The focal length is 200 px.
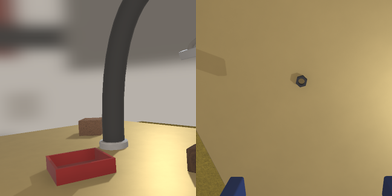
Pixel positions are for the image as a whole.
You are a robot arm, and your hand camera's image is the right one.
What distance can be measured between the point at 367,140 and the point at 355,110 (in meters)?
0.05

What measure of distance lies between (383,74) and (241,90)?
0.599 ft

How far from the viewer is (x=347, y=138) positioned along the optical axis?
0.892ft

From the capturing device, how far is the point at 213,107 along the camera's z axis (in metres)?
0.27

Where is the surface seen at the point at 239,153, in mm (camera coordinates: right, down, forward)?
(-77, 80, 293)

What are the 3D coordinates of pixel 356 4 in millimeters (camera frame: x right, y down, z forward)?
(71, -106, 219)

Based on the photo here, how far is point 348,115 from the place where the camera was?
0.857 ft

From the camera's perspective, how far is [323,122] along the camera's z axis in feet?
0.88

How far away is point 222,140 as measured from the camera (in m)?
0.29

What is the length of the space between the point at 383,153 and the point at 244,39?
0.24 m

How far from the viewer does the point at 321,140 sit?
276mm

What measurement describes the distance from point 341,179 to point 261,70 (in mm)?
199

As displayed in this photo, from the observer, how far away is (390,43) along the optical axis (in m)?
0.23

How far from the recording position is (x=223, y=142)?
0.29 meters
